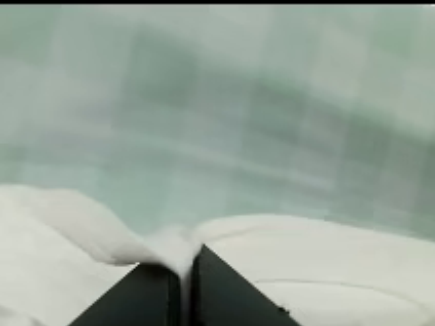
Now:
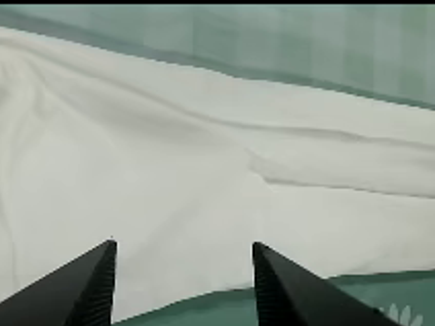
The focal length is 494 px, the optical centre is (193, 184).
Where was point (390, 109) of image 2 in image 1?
out of view
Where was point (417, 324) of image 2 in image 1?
out of view
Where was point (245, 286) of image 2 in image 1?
out of view
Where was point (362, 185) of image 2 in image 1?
out of view
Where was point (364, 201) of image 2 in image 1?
out of view
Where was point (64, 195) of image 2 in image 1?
out of view
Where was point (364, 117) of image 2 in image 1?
out of view
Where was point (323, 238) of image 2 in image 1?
out of view
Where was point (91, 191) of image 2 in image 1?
out of view
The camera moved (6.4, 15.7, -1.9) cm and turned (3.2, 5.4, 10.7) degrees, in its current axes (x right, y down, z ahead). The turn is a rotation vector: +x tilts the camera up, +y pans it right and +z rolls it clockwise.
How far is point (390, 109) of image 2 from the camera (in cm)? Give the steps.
Match in image 1: out of view, so can't triangulate
Depth ≈ 47.0 cm
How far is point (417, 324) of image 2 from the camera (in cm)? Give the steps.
Match in image 1: out of view, so can't triangulate
Depth ≈ 48.6 cm
